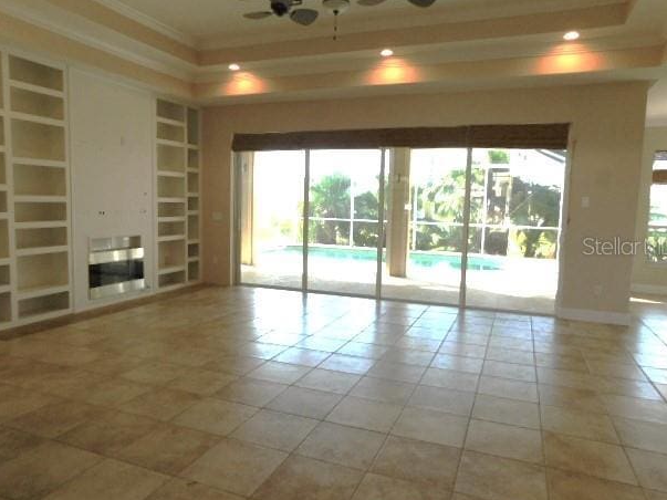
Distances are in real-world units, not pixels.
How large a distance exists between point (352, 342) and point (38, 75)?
4603 millimetres

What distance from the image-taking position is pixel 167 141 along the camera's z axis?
6560 millimetres

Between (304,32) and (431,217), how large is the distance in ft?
9.85

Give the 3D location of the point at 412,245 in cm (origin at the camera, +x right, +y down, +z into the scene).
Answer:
(120, -8, 701)

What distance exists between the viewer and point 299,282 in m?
7.47

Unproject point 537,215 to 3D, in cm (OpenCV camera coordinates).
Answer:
(269, -46, 603)

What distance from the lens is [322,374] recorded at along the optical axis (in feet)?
11.9

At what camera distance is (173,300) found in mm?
6200

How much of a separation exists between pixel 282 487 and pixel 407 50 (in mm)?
4621

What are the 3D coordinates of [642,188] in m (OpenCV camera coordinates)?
(5.19, -1.03, 7.68)

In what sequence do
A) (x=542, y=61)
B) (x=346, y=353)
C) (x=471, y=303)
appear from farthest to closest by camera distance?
(x=471, y=303) > (x=542, y=61) > (x=346, y=353)

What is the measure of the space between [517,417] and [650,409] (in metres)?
1.01

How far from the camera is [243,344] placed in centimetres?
437

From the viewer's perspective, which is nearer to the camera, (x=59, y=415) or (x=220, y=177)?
(x=59, y=415)

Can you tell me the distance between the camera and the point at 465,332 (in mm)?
4948

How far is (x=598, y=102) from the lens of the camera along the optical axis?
17.5 feet

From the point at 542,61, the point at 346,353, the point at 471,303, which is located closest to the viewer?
the point at 346,353

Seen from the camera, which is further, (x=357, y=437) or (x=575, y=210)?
(x=575, y=210)

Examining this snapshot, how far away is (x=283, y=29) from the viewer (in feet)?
17.5

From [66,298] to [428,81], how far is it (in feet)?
16.1

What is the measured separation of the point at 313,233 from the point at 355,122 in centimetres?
183

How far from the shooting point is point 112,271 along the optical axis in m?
5.85

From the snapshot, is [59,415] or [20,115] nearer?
[59,415]
